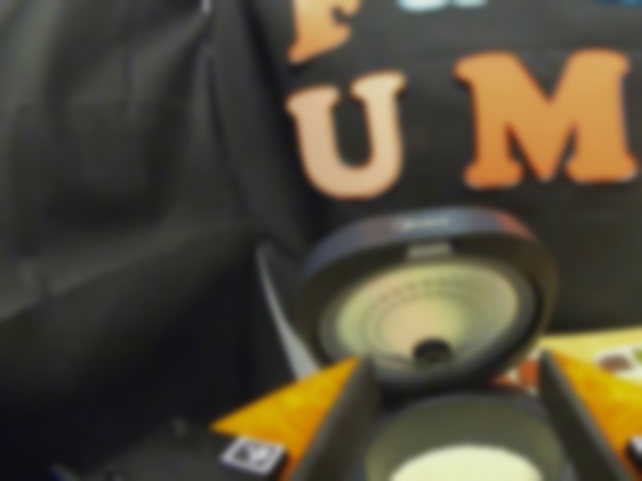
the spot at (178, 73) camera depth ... 815mm
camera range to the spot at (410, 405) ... 354mm
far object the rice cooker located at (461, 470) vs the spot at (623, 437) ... the rice cooker located at (461, 470)
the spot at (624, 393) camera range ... 74mm
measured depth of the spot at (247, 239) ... 1017mm
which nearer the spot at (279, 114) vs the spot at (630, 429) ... the spot at (630, 429)
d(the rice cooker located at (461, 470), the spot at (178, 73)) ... 1099mm
